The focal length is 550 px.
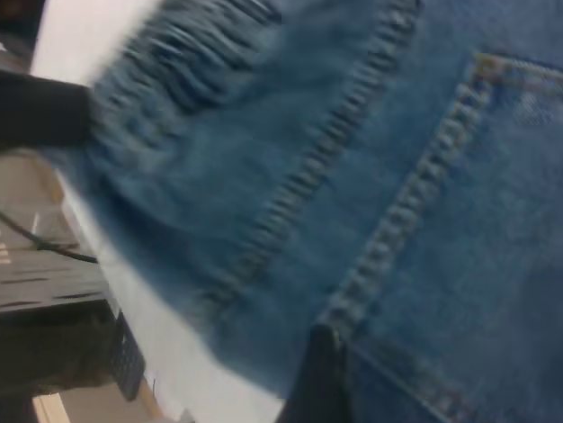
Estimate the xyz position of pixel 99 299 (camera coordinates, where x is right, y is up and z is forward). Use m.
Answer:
(-0.394, -0.190, 1.187)

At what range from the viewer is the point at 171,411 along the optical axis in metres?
0.40

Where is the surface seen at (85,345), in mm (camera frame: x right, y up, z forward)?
(-439, -300, 1230)

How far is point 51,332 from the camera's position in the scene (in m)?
1.15

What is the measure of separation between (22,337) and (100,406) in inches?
10.32

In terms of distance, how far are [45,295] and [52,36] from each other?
0.71 metres

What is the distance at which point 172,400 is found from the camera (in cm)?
40.4

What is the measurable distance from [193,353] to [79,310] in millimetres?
879

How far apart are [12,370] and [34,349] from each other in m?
0.06

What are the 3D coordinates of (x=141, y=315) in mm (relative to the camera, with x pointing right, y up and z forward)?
(-112, -83, 436)

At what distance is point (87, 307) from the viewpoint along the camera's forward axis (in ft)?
3.88

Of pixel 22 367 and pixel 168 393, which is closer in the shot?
pixel 168 393

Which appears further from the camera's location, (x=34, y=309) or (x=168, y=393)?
(x=34, y=309)

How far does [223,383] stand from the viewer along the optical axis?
0.36 m

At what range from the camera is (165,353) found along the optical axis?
0.41 m

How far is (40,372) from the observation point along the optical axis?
1.17m

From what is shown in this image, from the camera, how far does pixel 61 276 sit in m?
1.17

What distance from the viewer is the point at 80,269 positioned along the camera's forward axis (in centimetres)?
121.6

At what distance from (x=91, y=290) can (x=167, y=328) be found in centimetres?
83.1

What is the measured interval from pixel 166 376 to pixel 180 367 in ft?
0.07
